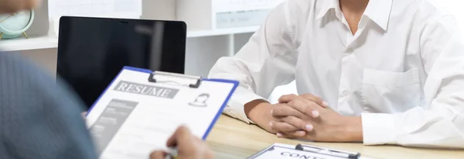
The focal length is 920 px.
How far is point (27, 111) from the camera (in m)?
1.10
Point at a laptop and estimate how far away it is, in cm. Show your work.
Position in the image: (115, 50)
Opposite edges: (58, 60), (185, 39)
Size in the image = √((185 - 58)² + (60 - 39)²) = 129 px
Physical size ≈ 28.4 cm
Depth = focal length · physical size / size in the image = 920 · 28.4 / 129 = 202.5 cm
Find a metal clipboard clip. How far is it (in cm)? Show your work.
Position in the image: (175, 79)
Opposite edges: (149, 76), (200, 82)
Size in the image = √((200 - 149)² + (82 - 76)²) = 51 px
Physical size ≈ 9.1 cm
Depth = focal length · physical size / size in the image = 920 · 9.1 / 51 = 164.2 cm
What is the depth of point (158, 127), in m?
1.53
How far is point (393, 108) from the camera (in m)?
2.13
